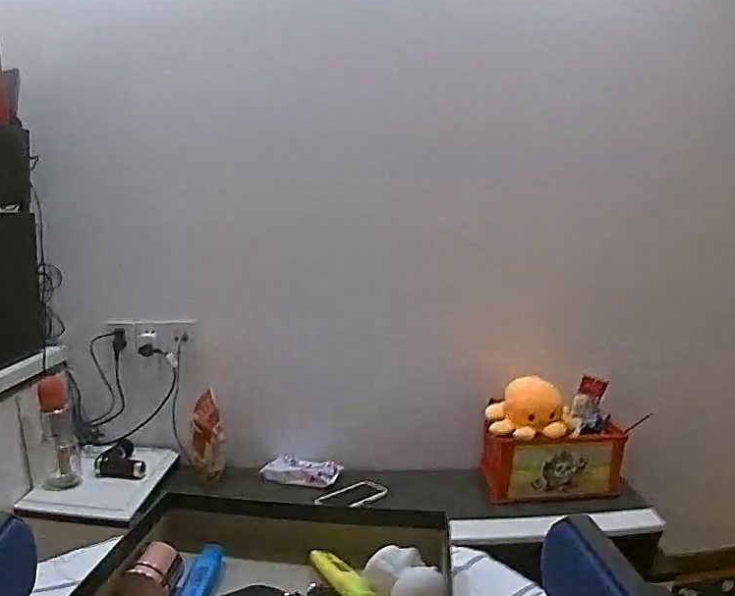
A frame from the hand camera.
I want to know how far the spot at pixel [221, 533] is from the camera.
0.54 m.
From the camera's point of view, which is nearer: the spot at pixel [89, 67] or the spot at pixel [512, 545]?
The spot at pixel [512, 545].
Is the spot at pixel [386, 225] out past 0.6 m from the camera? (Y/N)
Y.
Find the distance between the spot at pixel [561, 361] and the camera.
1.50 m.
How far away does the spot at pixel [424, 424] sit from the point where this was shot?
1.50 m.
